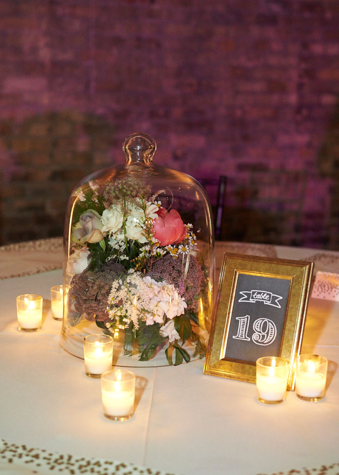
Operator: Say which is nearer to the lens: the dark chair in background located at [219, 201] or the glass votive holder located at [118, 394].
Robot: glass votive holder
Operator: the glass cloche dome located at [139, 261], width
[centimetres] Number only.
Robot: 26.2
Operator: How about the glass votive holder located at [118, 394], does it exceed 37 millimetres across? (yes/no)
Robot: Yes
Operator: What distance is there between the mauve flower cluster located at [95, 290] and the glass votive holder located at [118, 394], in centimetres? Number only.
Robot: 22.9
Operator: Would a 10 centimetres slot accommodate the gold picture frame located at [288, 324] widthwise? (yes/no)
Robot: No
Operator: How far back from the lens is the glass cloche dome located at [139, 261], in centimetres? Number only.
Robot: 127.2
